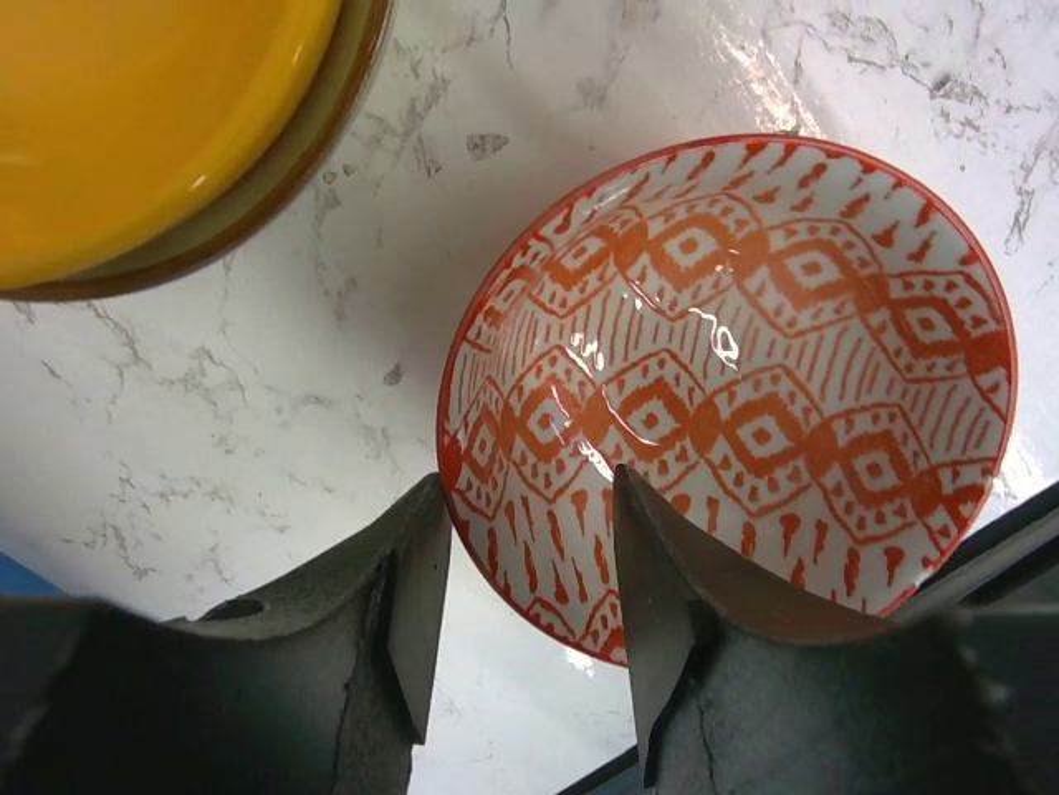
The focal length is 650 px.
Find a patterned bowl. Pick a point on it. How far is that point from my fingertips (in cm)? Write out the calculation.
Where the fingertips would meet: at (531, 481), depth ≈ 14.9 cm
Patterned bowl: at (745, 381), depth ≈ 17.2 cm
Ahead = object depth − fingertip depth = 17.2 − 14.9 = 2.3 cm
Right of the fingertips ≈ 5.7 cm
Down from the fingertips ≈ -2.3 cm
Total distance = √(ahead² + right² + down²) = √(2.3² + 5.7² + (-2.3)²) = 6.6 cm
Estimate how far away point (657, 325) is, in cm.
17.1
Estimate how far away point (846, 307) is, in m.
0.15
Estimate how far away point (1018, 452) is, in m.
0.22
